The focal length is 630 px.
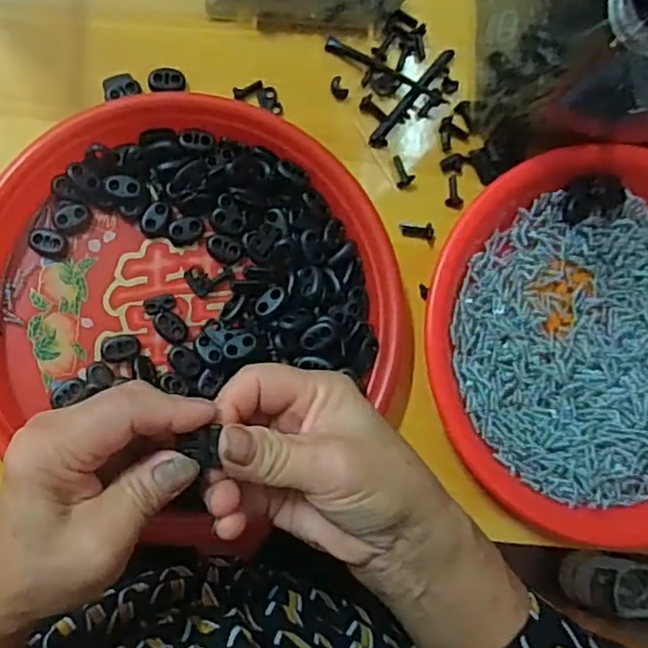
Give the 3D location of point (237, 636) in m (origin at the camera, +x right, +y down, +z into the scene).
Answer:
(-0.041, 0.142, 0.281)

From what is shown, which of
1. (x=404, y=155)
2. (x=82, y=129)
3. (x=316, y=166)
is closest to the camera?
(x=82, y=129)

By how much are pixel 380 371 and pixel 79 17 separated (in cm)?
26.7

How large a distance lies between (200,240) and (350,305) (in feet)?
0.305

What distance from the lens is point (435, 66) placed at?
414mm

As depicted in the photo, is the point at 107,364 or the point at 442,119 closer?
the point at 107,364

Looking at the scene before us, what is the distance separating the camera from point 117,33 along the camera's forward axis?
14.10 inches

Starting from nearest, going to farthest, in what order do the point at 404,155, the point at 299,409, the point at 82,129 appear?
1. the point at 299,409
2. the point at 82,129
3. the point at 404,155

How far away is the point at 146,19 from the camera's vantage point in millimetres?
364

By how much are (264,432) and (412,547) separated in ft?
0.266

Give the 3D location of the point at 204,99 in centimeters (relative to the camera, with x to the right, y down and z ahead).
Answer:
(-7.0, -12.7, 35.3)

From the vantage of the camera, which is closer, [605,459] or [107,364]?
[107,364]

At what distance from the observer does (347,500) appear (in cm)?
26.0

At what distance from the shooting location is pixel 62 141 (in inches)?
12.68

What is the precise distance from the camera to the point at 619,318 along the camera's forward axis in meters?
0.423

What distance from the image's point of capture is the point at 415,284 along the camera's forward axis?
39.9 centimetres

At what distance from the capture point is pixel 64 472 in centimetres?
22.1

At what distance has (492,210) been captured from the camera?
0.398 meters

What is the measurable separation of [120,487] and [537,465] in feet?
0.824

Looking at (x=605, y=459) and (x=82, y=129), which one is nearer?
(x=82, y=129)

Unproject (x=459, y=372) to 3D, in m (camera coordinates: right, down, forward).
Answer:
(0.074, 0.028, 0.389)

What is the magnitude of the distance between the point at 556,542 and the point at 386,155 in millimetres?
249

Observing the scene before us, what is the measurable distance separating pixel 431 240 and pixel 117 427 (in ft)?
0.788
